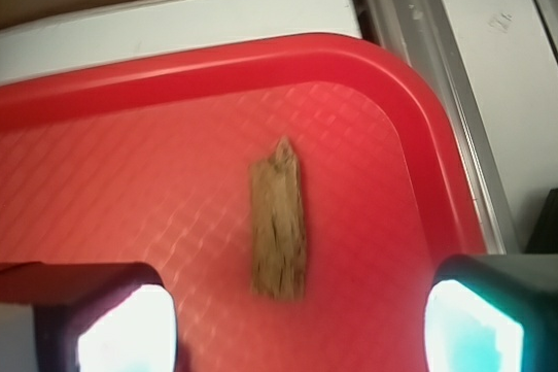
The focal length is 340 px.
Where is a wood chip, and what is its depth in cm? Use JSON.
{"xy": [279, 223], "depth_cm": 13.4}
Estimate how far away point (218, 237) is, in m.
0.142
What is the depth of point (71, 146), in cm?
14.9
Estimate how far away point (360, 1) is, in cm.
17.8
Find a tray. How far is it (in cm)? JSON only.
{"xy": [107, 171], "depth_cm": 14.7}
